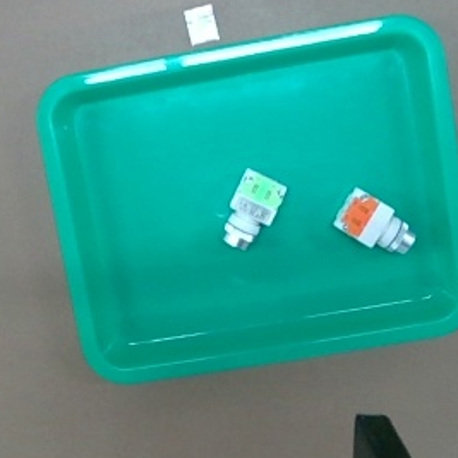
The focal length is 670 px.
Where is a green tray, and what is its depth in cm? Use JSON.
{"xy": [331, 110], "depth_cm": 55.7}
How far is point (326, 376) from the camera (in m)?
0.581
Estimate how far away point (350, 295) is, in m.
0.572
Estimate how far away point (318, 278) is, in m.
0.572
